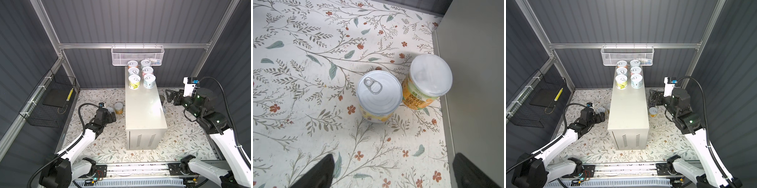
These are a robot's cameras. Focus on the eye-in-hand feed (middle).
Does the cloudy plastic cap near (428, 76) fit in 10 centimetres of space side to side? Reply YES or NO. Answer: YES
